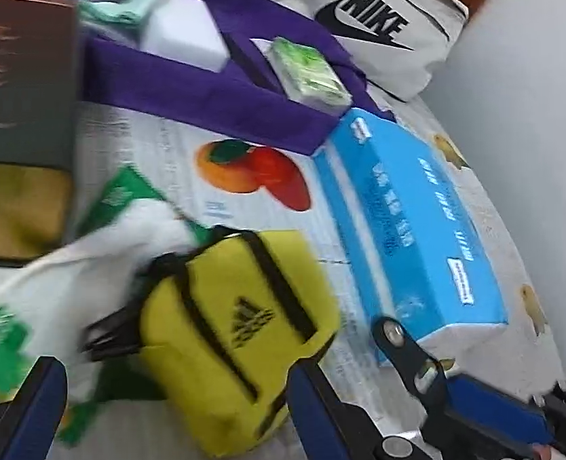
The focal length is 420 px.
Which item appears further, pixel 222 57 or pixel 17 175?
pixel 222 57

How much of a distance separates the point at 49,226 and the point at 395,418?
7.74 inches

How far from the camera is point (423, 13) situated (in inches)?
18.89

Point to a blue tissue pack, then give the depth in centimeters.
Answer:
(408, 221), 22.4 centimeters

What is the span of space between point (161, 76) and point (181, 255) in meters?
0.12

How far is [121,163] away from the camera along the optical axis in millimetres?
203

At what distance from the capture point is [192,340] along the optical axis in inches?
5.48

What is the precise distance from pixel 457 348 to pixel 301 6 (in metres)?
0.38

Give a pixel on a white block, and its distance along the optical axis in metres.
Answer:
(184,31), 0.250 metres

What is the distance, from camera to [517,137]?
0.63 meters

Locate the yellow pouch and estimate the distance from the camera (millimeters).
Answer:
(239,336), 152 millimeters

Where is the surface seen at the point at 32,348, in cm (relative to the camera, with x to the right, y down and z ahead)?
(-8.6, 4.1, 12.2)

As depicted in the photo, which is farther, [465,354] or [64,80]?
[465,354]

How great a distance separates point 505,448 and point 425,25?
511mm

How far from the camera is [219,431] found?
0.13 meters

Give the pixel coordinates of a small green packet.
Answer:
(310, 72)

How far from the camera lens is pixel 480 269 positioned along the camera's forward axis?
23.5 centimetres

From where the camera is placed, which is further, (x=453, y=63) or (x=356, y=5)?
(x=453, y=63)

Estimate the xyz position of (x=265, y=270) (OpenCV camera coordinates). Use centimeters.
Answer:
(-0.8, 1.7, 17.9)

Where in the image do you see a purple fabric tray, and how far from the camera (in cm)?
[218,85], 23.7 cm

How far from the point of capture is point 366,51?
476 millimetres

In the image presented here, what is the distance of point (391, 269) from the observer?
22.8cm
